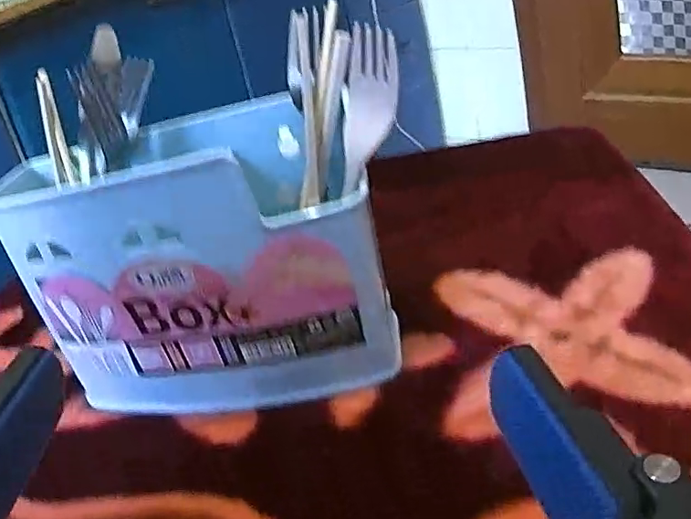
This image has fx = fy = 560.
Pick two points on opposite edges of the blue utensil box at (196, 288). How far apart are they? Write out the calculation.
Actual span ≈ 15.8 cm
Edge pixels: (157, 124), (225, 410)
Span in pixels = √((225 - 157)² + (410 - 124)²) = 294 px
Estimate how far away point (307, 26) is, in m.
0.282
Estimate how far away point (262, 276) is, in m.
0.250
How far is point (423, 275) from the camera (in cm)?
34.5
